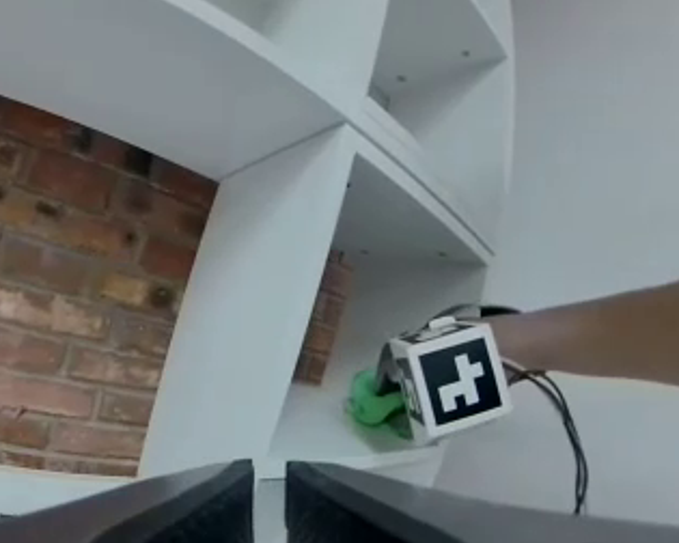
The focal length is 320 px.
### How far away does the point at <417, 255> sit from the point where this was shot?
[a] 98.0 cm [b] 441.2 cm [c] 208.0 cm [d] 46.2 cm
d

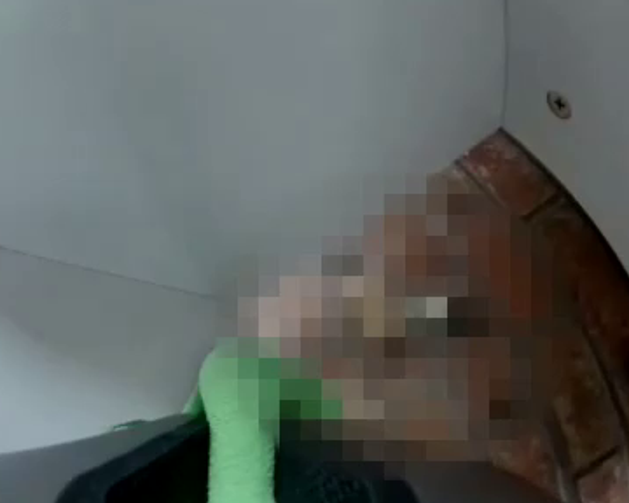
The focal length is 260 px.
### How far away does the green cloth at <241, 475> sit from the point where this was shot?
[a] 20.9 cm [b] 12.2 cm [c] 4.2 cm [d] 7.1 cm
d

